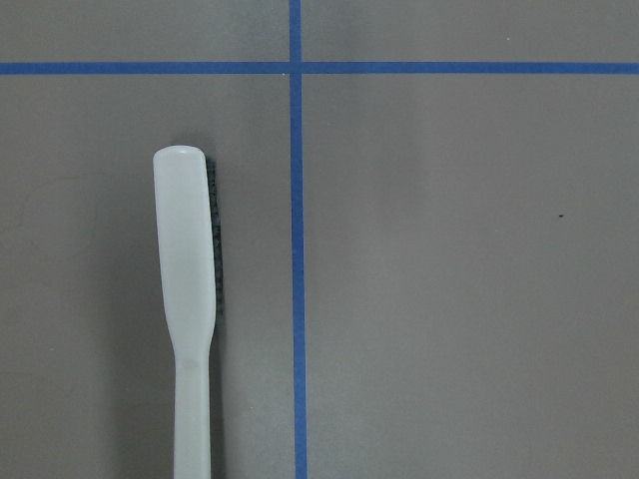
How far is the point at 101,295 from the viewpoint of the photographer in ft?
1.265

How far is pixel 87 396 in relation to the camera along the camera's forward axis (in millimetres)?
383

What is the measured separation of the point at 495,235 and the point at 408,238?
0.250 feet

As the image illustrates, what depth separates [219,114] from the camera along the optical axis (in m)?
0.392

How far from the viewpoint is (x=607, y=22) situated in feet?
1.336

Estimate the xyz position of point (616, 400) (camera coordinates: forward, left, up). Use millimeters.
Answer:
(404, -260, -143)

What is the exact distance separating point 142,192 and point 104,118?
70 mm

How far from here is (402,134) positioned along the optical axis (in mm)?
399

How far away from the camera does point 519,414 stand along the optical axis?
0.399 m

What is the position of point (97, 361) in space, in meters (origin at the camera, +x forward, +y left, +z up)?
(0.384, 0.186, -0.103)

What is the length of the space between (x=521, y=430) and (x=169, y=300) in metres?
0.315

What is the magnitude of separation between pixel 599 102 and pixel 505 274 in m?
0.175

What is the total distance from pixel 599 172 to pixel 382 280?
0.705ft

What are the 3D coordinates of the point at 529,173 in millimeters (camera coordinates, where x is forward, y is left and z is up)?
(403, -182, 57)

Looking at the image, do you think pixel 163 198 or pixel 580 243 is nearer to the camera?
pixel 163 198

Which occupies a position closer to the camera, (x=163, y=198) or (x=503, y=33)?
(x=163, y=198)

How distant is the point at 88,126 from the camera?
1.269 feet

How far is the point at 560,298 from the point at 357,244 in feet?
0.603

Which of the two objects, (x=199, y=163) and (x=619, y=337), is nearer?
(x=199, y=163)

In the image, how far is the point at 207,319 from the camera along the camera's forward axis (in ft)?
1.116

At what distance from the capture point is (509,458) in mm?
398
